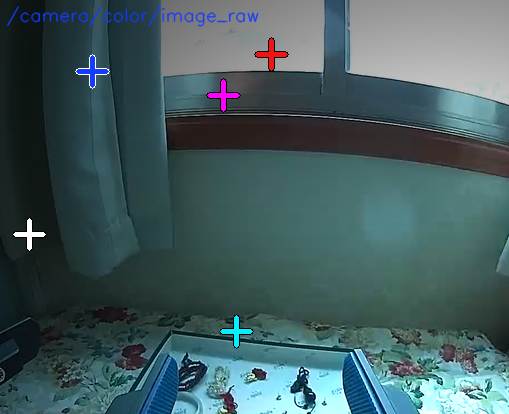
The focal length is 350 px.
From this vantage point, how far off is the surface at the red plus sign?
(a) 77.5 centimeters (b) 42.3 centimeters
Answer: (a) 77.5 centimeters
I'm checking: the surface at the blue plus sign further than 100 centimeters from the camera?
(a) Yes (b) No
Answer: (b) No
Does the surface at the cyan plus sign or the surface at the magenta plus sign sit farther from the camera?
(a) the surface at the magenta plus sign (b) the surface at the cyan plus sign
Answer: (a) the surface at the magenta plus sign
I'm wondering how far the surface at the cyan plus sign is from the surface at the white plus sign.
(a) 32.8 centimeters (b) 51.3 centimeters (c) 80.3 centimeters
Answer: (b) 51.3 centimeters
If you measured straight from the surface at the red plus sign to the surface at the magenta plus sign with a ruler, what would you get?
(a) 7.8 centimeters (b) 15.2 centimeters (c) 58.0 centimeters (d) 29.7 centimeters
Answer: (b) 15.2 centimeters
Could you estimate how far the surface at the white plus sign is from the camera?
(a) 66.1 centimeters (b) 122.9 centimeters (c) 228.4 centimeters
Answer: (a) 66.1 centimeters
